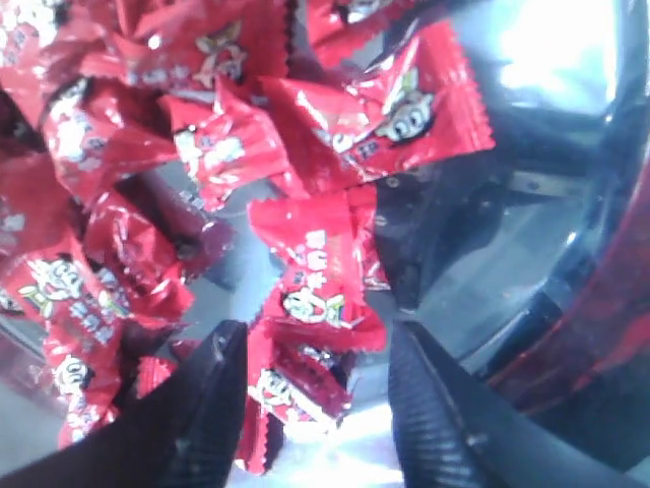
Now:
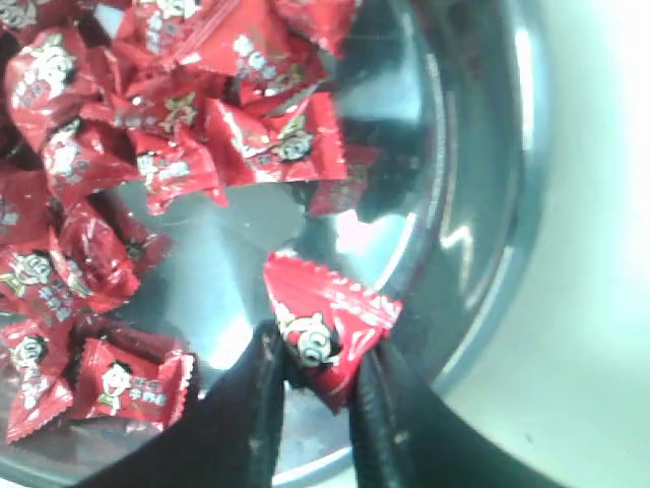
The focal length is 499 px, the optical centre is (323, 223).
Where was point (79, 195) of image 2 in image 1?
[101, 185]
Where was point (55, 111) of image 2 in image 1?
[49, 68]
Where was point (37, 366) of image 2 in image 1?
[82, 393]
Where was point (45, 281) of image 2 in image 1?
[77, 294]
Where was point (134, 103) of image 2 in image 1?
[151, 46]
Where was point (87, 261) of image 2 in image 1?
[125, 270]
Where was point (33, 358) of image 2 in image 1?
[77, 383]
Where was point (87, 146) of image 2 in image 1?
[101, 118]
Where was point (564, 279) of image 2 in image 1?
out of view
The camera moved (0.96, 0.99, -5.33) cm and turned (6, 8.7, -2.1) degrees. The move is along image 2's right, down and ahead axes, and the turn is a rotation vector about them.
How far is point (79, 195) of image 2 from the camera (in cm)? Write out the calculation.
In image 1: (101, 185)
Lens distortion: small
Without the rotation = (101, 185) rotated by (-6, -8.7, 2.1) degrees = (5, 226)
Shift in x = 5 - 79 = -74 px
Pixels from centre = 5 - 323 = -318 px
Depth = (focal length · move right - pixels from centre · move ahead) / shift = (499 · 0.96 - (-318) · (-5.33)) / (-74) = (479.04 - 1694.94) / (-74) = -1215.9 / (-74) = 16.4 cm
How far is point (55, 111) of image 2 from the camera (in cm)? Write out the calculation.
In image 1: (49, 68)
Lens distortion: small
Without the rotation = (49, 68) rotated by (-6, -8.7, 2.1) degrees = (-44, 99)
Shift in x = -44 - 55 = -99 px
Pixels from centre = -44 - 323 = -367 px
Depth = (focal length · move right - pixels from centre · move ahead) / shift = (499 · 0.96 - (-367) · (-5.33)) / (-99) = (479.04 - 1956.11) / (-99) = -1477.07 / (-99) = 14.9 cm
